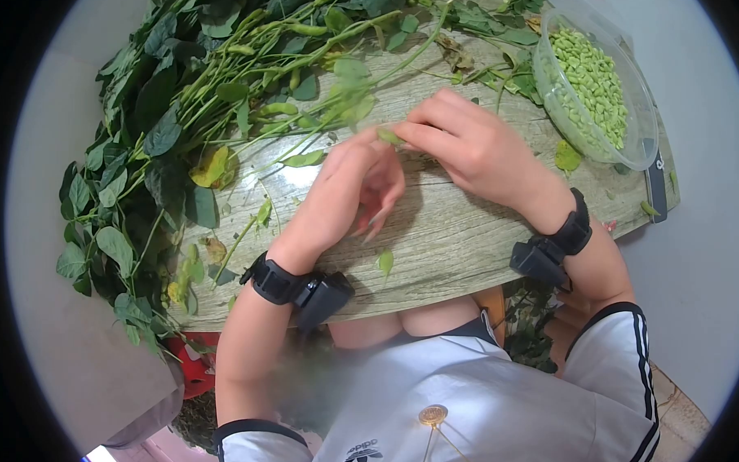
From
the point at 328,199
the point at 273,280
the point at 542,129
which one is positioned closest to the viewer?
the point at 328,199

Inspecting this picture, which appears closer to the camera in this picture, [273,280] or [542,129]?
[273,280]

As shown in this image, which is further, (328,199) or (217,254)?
(217,254)

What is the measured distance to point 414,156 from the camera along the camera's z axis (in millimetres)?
250

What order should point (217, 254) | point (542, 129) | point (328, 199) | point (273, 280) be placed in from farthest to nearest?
point (217, 254), point (542, 129), point (273, 280), point (328, 199)

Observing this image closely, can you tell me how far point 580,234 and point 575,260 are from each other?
0.036 m

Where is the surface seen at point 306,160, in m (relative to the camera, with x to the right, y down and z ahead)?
(-0.069, -0.076, 0.261)

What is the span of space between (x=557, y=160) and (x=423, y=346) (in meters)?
0.358

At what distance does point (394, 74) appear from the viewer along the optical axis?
251mm

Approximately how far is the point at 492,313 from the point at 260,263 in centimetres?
56.3

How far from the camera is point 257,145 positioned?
0.890 feet

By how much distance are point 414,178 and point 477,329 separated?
0.370 metres

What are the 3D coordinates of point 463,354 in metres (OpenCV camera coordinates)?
(0.161, 0.218, 0.375)

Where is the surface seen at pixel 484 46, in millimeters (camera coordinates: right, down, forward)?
(148, -244, 237)

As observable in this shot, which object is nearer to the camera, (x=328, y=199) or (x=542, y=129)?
(x=328, y=199)

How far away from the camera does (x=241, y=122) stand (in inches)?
9.78

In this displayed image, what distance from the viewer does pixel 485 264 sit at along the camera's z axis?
0.248m

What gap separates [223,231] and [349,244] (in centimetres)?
16.6

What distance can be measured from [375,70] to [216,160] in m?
0.225

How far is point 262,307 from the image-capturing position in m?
0.220

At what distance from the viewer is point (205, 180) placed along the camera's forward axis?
0.890ft

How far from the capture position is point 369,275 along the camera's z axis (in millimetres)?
262

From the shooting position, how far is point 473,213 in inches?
9.77
